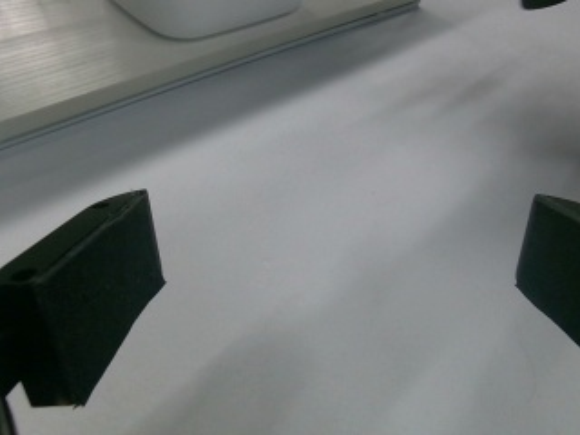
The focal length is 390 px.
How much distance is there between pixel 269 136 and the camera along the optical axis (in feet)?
0.708

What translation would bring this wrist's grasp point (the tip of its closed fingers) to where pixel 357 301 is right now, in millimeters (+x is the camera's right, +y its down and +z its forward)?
(17, 39, 51)

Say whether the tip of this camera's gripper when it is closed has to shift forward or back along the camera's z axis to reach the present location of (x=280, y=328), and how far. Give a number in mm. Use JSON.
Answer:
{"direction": "forward", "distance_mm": 40}

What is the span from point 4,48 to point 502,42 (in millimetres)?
356

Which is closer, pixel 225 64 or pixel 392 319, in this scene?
pixel 392 319

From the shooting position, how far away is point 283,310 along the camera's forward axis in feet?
0.500

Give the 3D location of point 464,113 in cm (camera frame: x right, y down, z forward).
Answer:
(11.5, -6.9, 25.2)

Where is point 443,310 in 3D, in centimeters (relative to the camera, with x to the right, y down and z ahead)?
(6.3, 3.8, 15.8)

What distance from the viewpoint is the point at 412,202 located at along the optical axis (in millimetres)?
196

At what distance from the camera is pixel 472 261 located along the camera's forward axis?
0.576 ft

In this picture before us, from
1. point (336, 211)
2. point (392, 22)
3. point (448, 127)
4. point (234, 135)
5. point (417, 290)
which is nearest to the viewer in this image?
point (417, 290)

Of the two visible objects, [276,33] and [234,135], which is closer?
[234,135]

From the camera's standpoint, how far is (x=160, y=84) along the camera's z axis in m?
0.221

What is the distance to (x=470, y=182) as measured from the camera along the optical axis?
209 millimetres

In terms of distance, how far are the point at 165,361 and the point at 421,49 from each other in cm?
28.2

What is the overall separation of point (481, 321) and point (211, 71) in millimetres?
201

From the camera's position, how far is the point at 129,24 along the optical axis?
0.799 ft

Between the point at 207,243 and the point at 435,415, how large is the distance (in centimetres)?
10.9

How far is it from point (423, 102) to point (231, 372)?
0.671 ft

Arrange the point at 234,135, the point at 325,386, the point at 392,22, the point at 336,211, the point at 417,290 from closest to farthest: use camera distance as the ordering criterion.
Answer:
the point at 325,386
the point at 417,290
the point at 336,211
the point at 234,135
the point at 392,22

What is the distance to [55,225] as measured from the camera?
0.550 ft

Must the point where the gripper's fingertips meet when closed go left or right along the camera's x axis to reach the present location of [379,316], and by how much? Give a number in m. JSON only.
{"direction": "right", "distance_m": 0.025}

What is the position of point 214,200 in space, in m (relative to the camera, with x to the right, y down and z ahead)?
(-0.034, -0.008, 0.184)

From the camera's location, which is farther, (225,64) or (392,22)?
(392,22)

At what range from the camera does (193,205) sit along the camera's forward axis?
0.181 metres

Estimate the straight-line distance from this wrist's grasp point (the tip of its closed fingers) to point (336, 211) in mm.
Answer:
80

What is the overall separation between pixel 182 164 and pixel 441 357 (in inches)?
5.72
